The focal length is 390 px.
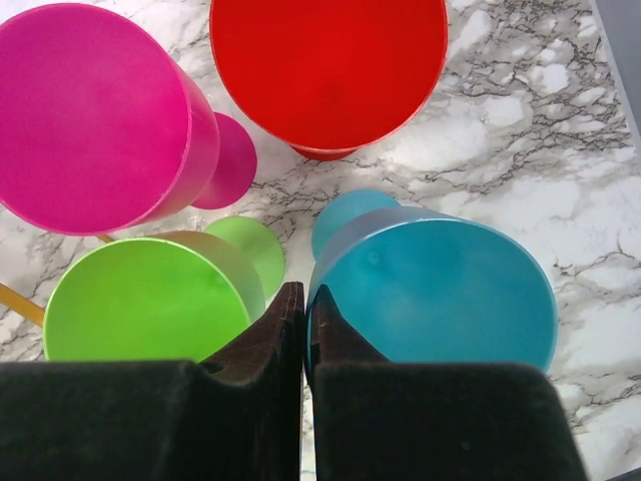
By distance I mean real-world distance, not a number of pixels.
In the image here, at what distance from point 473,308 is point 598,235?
0.22 m

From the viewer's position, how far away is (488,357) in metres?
0.15

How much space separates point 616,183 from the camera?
0.31 m

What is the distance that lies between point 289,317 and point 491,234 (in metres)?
0.08

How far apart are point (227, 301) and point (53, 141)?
0.13 meters

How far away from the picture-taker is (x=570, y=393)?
0.33 metres

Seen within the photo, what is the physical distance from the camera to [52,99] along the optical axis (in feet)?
0.56

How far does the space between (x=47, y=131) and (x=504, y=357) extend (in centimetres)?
21.4

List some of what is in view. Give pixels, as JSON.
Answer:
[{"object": "standing teal glass", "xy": [442, 285]}]

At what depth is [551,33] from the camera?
0.964ft

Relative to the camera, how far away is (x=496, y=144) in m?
0.30

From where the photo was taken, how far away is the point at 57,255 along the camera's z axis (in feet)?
1.03

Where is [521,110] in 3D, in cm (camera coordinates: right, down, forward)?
(15.3, -10.3, 30.1)

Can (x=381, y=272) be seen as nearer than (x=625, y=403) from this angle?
Yes

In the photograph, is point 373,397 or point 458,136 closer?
point 373,397

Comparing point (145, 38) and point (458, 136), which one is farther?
point (458, 136)

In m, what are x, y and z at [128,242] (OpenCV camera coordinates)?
(-0.073, -0.001, 0.146)

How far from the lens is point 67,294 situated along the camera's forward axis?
6.02 inches
